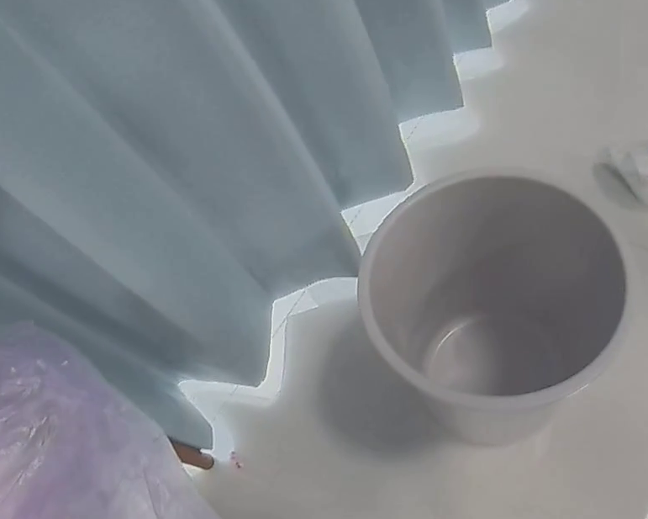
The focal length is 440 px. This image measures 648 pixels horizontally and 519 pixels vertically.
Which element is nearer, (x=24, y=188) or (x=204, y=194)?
(x=24, y=188)

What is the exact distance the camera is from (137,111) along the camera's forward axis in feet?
1.223

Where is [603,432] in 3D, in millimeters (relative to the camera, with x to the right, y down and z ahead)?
(340, 185, 460)

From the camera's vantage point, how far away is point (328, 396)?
0.591 metres

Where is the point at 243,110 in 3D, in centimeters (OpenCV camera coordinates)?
(-6.9, -13.7, 39.2)

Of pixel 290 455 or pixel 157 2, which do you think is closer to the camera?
pixel 157 2

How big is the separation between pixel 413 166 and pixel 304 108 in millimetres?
321

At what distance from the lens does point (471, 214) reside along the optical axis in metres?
0.420

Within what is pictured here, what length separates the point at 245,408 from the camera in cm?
61.3

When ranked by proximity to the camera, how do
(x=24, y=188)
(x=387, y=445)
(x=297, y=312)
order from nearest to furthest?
(x=24, y=188) → (x=387, y=445) → (x=297, y=312)

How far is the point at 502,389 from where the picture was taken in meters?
0.479

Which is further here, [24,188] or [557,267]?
[557,267]

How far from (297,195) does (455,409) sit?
277mm

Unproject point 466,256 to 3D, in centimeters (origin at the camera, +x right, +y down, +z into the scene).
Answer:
(14.6, -0.5, 45.4)

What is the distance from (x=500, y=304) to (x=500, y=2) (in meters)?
0.775

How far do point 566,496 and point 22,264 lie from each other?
0.615 meters

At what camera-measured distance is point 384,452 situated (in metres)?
0.520

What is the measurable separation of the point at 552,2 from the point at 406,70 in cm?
65.1

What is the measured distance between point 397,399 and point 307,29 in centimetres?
46.1

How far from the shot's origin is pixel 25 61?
302mm

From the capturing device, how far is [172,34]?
329 mm

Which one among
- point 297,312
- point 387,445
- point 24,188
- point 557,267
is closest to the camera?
point 24,188

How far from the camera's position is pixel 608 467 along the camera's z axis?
17.09 inches
